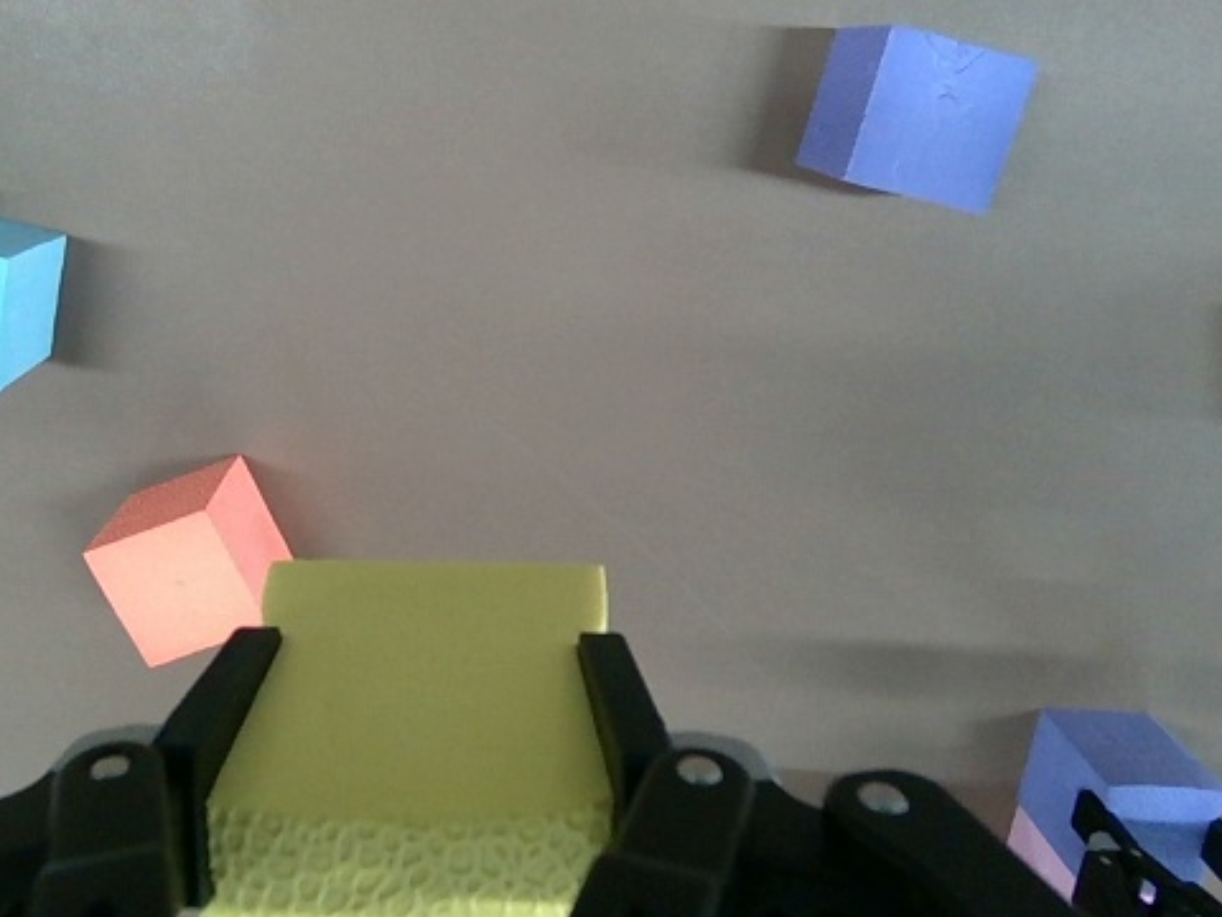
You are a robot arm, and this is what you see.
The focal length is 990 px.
Can you estimate how wide the blue-purple cube located at [920, 108] actually is, in cm? Reply in plain English.
Answer: Something like 7.7 centimetres.
Where along the depth axis is the orange block located at [184, 554], counting from the camera, in cm? Reply in plain English.
Answer: It's roughly 42.0 centimetres from the lens.
From the camera, how far is the blue-purple cube located at [920, 108], in cm? Reply in plain English.
Answer: Its depth is about 37.5 centimetres.
